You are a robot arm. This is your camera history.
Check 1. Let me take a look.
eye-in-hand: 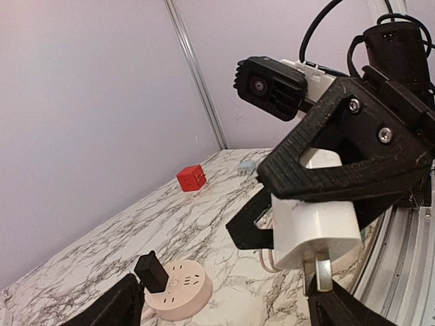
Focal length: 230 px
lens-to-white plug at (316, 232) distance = 70 mm
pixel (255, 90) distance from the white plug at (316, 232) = 125 mm
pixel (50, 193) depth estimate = 585 mm
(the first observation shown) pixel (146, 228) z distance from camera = 557 mm
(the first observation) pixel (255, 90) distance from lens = 166 mm
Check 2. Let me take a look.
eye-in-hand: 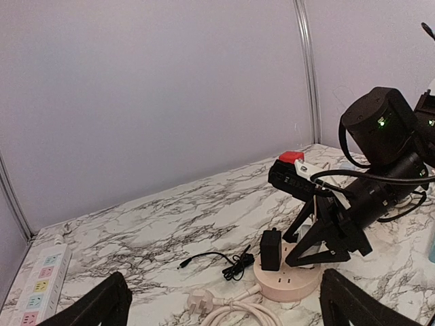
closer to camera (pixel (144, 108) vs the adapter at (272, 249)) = the adapter at (272, 249)
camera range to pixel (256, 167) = 779 mm
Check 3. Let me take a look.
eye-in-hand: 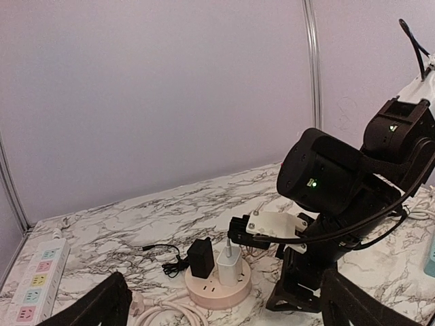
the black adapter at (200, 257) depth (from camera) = 298 mm
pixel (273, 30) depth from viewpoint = 763 mm
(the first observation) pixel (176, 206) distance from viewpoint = 621 mm
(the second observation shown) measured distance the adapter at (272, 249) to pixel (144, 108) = 566 mm
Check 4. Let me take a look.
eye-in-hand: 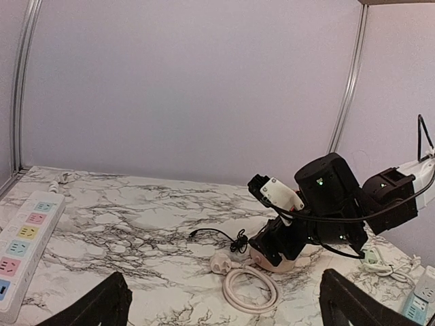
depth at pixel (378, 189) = 260 mm
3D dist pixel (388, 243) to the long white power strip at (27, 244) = 933 mm
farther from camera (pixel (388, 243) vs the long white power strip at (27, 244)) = pixel (388, 243)
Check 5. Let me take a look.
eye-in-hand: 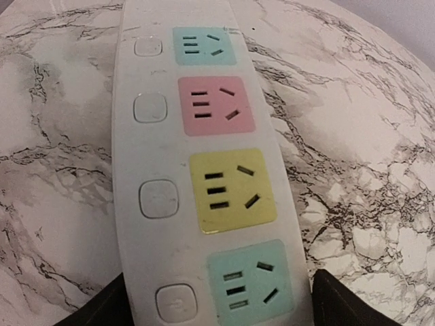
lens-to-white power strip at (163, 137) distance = 98 mm
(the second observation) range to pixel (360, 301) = 61 mm
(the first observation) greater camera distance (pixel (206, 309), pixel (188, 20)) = pixel (188, 20)
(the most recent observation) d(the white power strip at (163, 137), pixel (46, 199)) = 78 mm
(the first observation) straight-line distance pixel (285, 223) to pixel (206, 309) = 259 mm
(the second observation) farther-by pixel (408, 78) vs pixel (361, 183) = 278 mm
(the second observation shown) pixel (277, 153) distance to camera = 903 mm
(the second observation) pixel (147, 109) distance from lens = 667 mm
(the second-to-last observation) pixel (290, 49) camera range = 731 mm
